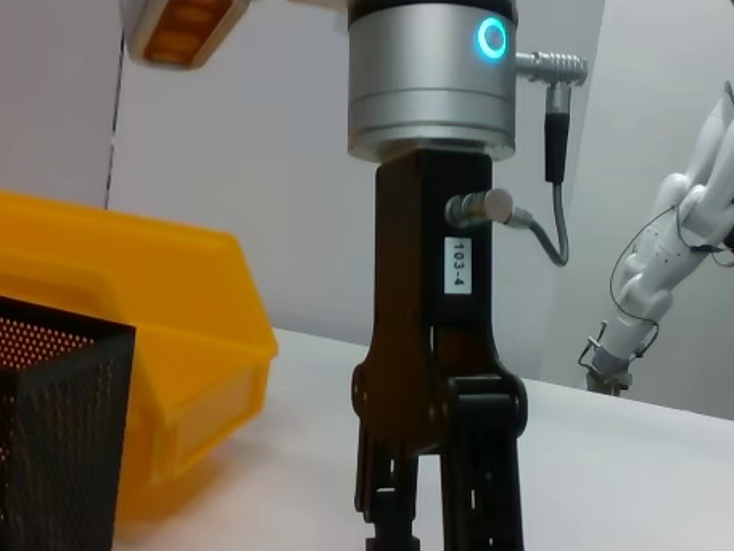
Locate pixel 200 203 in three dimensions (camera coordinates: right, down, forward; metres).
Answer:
(-0.144, -0.062, 0.852)

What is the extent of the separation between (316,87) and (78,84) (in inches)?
7.99

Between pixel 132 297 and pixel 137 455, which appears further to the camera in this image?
pixel 132 297

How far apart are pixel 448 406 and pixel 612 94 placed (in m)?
2.200

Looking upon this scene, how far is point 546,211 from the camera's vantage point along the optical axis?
2.642 ft

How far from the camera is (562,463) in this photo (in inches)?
24.08

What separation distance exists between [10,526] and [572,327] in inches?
89.04

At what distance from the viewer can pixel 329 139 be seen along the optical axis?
32.40 inches

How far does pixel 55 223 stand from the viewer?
57.3cm

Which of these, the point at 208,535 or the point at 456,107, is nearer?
the point at 456,107

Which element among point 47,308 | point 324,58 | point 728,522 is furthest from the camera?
point 324,58

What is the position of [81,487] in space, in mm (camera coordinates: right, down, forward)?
(-105, 78, 369)

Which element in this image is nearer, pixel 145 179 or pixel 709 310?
pixel 145 179

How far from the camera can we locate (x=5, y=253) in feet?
1.431

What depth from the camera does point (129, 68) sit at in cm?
83.7

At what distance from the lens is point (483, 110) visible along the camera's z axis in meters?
0.313

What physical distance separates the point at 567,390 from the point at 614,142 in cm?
174.2

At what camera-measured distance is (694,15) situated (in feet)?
7.563

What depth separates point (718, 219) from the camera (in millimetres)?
1775

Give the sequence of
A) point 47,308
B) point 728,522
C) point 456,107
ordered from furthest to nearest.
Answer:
point 728,522
point 47,308
point 456,107

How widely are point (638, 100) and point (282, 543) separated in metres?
2.098

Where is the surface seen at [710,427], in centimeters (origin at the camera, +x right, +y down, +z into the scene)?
(25.2, 11.2, 72.5)

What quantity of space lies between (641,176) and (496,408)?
2.212m
